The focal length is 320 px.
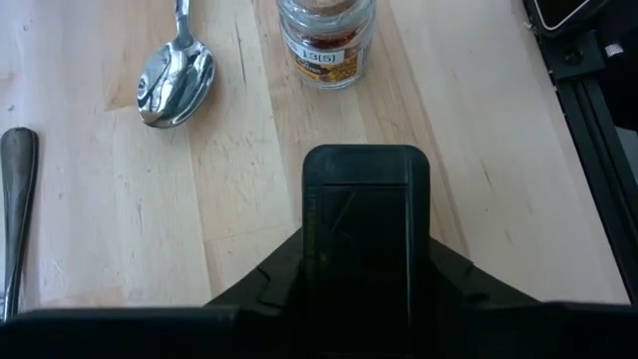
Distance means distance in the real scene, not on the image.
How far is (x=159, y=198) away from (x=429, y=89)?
5.76 inches

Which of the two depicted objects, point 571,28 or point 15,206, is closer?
point 571,28

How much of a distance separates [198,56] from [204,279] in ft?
0.363

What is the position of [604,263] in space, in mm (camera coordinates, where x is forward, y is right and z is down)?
(144, 127, 37)

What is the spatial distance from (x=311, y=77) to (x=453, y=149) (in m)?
0.077

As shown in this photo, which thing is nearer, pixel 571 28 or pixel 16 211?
pixel 571 28

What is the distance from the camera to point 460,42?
165mm

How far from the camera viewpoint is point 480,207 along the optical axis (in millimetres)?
151

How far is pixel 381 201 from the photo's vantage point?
0.242 ft

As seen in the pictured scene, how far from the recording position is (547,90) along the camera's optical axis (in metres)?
0.158

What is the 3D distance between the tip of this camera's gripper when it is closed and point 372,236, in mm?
37

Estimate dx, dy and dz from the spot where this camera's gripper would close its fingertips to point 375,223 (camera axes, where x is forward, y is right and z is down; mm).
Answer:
(-36, 2, -10)

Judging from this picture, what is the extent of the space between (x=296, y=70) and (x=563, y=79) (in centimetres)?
13.2

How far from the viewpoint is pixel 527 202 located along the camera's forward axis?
0.150m

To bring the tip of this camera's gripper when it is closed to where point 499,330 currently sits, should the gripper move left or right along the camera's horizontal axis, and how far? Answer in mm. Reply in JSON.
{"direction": "right", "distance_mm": 17}

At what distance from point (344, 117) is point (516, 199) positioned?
0.091 meters

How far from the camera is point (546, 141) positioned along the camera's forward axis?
15.4 centimetres

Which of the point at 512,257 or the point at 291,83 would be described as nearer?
the point at 512,257

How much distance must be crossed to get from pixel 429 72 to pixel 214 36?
116mm

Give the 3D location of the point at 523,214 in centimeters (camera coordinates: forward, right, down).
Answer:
(14.9, 9.4, 1.5)

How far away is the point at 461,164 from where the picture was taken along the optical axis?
0.508 ft

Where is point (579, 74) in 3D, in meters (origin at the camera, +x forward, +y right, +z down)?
(0.153, 0.123, -0.052)

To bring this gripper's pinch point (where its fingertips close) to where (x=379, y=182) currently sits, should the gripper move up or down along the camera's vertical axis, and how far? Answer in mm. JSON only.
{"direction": "up", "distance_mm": 19}

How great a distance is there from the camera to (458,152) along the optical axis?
15.6 centimetres

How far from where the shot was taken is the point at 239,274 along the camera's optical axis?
153mm
